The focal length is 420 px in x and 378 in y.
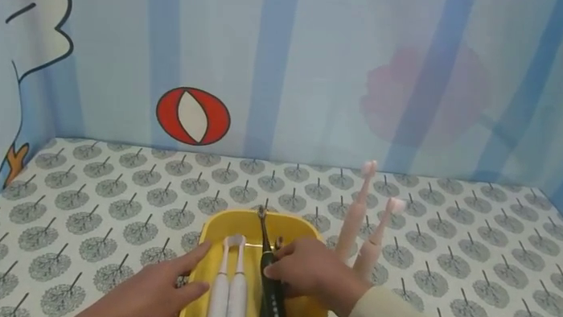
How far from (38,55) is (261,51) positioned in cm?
37.8

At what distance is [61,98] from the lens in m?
0.761

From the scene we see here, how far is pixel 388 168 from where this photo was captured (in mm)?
859

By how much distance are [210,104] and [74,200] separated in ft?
0.944

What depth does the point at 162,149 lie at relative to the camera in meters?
0.823

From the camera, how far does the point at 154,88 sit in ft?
2.467

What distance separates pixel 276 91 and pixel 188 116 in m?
0.178

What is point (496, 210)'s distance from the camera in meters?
0.809

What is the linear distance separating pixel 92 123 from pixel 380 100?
0.554 metres

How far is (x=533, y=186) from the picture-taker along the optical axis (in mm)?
879

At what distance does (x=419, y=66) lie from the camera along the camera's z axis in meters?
0.714

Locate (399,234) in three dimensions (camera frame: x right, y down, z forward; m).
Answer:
(0.196, 0.139, 0.712)

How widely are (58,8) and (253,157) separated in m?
0.445

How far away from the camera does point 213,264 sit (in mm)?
599

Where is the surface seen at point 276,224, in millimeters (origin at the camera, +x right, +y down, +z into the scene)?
(-8, 110, 648)

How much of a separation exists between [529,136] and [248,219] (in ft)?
1.854

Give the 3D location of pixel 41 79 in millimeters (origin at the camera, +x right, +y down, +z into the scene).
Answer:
(-424, -155, 719)

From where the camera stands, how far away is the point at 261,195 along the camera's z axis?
744mm
